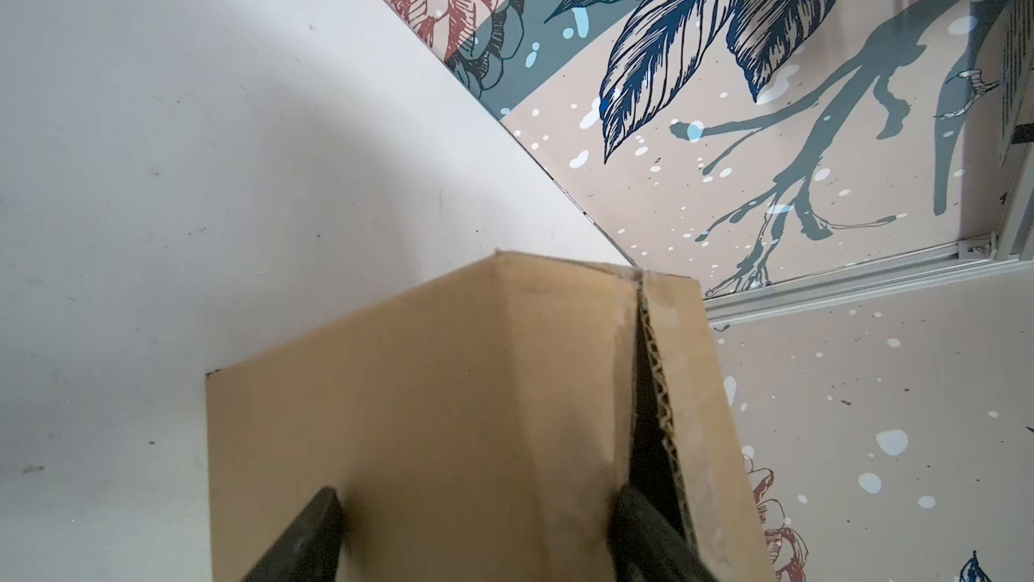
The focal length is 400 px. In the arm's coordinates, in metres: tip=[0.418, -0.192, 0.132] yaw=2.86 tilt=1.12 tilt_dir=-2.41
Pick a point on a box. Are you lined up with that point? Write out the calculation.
Box: pixel (454, 404)
Spot straight below the gripper: (470, 505)
Gap right in the picture ≈ -0.025 m
Gap up in the picture ≈ 0.019 m
Picture right, in the arm's axes = (cos(yaw), sin(yaw)) = (cos(2.86), sin(2.86)) = (-0.961, 0.278)
Picture up, in the arm's axes = (-sin(yaw), cos(yaw)) = (-0.278, -0.961)
Move = gap right × picture right + gap up × picture up = -0.025 × (-0.961, 0.278) + 0.019 × (-0.278, -0.961) = (0.019, -0.025) m
Goal = tip + move = (0.418, -0.192) + (0.019, -0.025) = (0.437, -0.217) m
Length of the move = √(0.019² + (-0.025)²) = 0.031 m
Lined up (within 0.02 m)? 0.031 ≥ 0.02, so no
